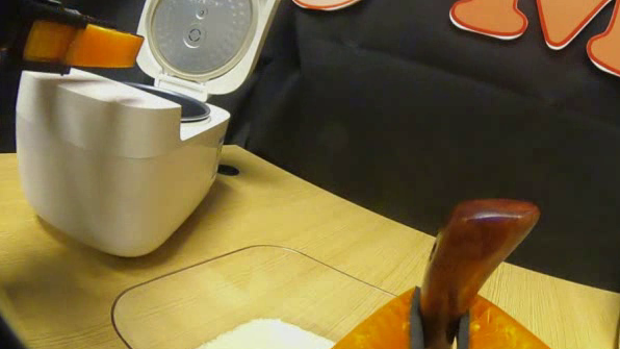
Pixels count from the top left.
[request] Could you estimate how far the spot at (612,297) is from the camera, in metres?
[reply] 0.348 m.
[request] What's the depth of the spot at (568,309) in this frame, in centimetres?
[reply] 33.5 cm.
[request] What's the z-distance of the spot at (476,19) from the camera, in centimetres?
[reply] 38.3 cm.
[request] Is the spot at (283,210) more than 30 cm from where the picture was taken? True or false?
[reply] True.
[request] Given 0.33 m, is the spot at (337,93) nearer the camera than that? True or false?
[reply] False.
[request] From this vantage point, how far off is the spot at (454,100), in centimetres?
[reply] 44.5 cm.
